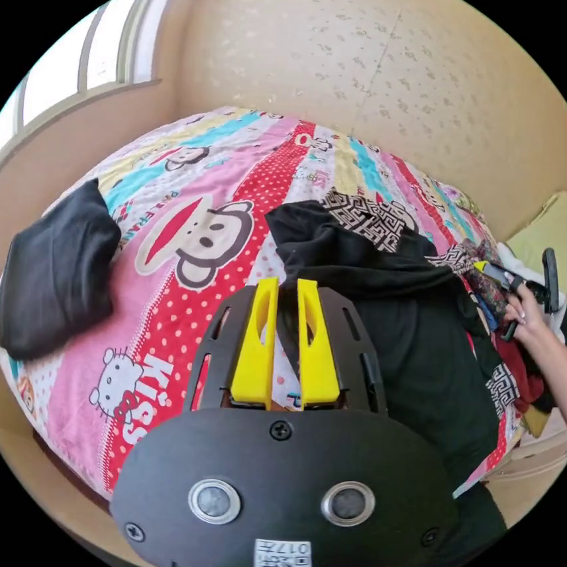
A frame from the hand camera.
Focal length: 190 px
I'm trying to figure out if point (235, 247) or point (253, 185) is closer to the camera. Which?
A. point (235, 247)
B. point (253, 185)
A
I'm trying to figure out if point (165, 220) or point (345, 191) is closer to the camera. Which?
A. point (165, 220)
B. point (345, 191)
A
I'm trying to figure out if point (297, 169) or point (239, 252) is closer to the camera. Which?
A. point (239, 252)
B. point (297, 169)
A
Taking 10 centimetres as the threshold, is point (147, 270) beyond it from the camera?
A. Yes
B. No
A
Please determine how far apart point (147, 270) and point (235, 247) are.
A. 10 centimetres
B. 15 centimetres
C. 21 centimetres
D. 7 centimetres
B
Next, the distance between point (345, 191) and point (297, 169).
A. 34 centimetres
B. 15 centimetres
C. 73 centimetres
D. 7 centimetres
B
